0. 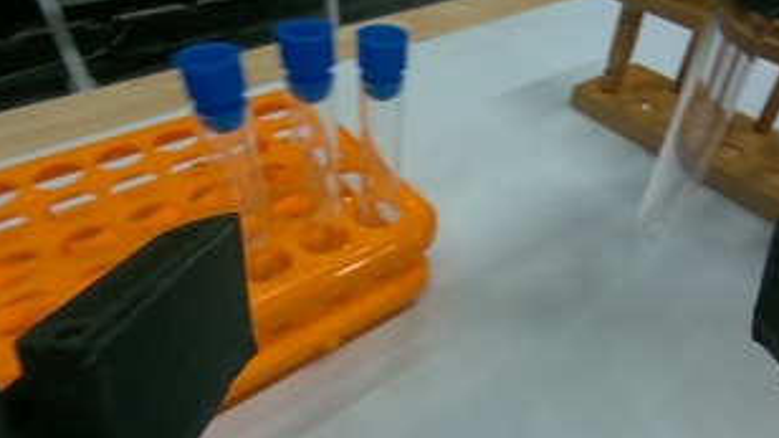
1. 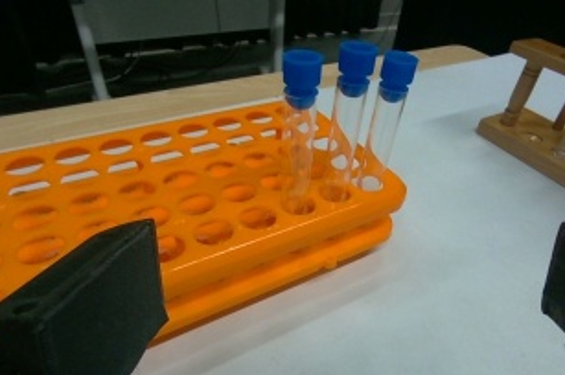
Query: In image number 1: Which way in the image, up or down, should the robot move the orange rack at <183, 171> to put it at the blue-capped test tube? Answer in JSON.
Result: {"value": "up"}
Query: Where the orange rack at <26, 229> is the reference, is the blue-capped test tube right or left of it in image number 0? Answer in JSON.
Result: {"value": "right"}
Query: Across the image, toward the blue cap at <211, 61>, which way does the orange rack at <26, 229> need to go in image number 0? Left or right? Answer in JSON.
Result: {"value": "right"}
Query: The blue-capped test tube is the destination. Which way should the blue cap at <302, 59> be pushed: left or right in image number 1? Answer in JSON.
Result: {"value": "right"}
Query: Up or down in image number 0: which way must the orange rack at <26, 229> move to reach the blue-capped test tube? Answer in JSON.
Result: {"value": "up"}
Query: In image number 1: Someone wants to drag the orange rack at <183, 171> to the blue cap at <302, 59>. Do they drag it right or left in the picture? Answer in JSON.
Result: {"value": "right"}
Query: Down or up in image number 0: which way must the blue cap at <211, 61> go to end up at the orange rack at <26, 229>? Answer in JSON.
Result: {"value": "down"}
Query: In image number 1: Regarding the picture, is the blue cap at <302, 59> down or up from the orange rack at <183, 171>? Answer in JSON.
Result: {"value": "up"}
